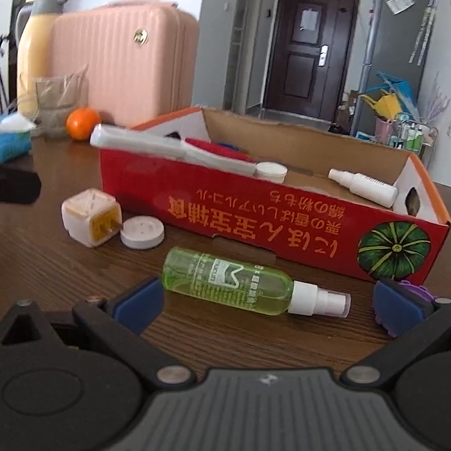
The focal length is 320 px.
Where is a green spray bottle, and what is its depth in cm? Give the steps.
Location: (267, 291)
Edges: (163, 266), (348, 310)
Size in pixels = sqrt((348 - 163)^2 + (310 - 266)^2) = 190 px
Real size: about 12.8 cm
Depth = focal length * real size / size in pixels = 320 * 12.8 / 190 = 21.6 cm
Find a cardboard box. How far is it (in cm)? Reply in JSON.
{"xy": [308, 219], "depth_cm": 25.1}
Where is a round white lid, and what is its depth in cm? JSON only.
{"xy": [142, 232], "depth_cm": 26.6}
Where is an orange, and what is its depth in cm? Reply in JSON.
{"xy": [82, 121], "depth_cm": 46.2}
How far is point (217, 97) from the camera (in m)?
3.360
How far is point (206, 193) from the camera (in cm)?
26.8
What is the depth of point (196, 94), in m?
2.865
